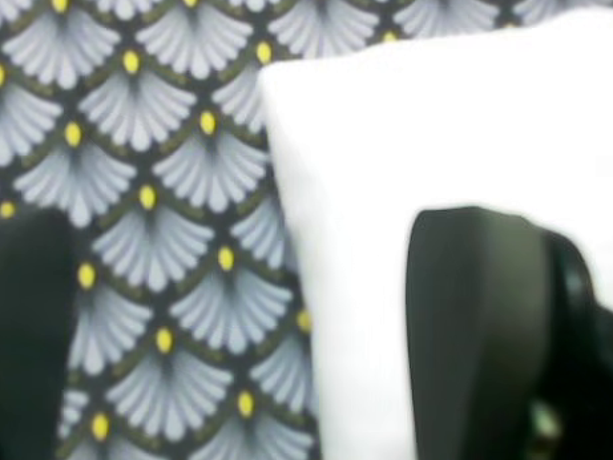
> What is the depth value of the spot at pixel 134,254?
around 0.19 metres
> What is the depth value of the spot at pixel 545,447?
around 0.08 metres
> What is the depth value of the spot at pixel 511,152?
around 0.20 metres
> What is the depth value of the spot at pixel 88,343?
around 0.18 metres
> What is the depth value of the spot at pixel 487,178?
around 0.20 metres
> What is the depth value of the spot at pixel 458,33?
around 0.23 metres
